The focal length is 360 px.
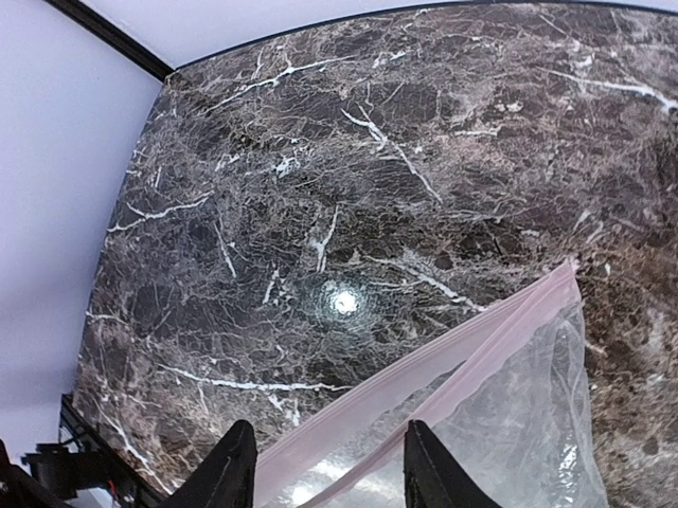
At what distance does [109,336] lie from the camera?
511 mm

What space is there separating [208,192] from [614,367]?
49.7 cm

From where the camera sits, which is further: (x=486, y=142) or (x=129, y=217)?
(x=129, y=217)

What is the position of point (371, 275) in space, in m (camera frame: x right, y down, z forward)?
(0.039, 0.019, 0.333)

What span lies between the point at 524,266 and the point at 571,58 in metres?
0.236

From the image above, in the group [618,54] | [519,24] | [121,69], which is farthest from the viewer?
[121,69]

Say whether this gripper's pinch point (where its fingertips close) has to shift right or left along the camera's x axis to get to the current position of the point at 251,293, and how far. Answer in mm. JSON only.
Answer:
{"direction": "left", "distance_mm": 85}

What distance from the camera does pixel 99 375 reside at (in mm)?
505

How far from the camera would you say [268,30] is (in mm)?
529

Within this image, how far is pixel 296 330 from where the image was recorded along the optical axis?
0.354 meters

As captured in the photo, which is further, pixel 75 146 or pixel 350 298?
pixel 75 146

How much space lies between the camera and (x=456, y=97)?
337 mm

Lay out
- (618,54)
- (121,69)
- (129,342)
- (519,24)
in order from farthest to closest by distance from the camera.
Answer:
1. (121,69)
2. (129,342)
3. (519,24)
4. (618,54)

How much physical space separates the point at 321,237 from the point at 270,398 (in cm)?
17.3

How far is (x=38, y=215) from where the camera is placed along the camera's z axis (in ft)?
1.658

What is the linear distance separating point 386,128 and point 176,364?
1.240 ft

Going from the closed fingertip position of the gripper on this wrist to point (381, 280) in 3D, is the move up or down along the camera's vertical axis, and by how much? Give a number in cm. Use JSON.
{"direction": "up", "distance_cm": 2.8}

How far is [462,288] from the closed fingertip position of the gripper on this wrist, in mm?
229

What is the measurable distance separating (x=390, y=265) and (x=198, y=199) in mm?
293

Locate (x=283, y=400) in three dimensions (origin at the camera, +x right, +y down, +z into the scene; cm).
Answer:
(-4.5, 14.5, 34.0)

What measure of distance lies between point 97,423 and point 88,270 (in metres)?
0.293

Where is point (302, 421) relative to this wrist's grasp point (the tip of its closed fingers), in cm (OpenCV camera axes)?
(-2.6, 10.9, 23.2)

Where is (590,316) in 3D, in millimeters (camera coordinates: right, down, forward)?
(208, 50, 234)

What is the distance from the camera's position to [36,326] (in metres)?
0.510

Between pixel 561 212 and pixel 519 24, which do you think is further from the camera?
pixel 519 24

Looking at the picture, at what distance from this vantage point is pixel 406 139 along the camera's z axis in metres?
0.352

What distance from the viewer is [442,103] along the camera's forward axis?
34.3 centimetres
